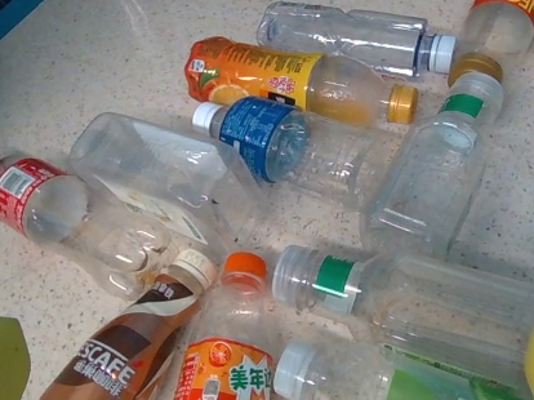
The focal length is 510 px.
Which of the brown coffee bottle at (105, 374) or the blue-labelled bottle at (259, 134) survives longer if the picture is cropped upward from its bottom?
The blue-labelled bottle
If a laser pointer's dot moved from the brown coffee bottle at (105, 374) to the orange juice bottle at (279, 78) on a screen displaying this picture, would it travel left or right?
Right
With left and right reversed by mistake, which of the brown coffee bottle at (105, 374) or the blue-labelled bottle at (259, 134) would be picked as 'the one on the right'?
The brown coffee bottle
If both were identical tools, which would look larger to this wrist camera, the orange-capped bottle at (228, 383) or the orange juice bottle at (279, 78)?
The orange-capped bottle
